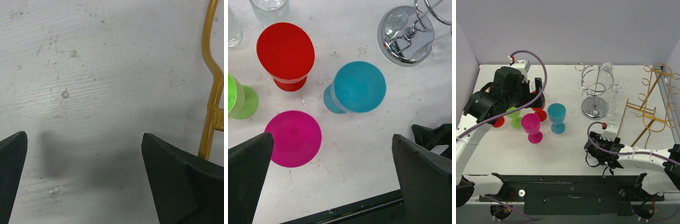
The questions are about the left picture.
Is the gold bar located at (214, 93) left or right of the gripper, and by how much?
right 9.8cm
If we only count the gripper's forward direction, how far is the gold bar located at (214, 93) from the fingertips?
2.6cm
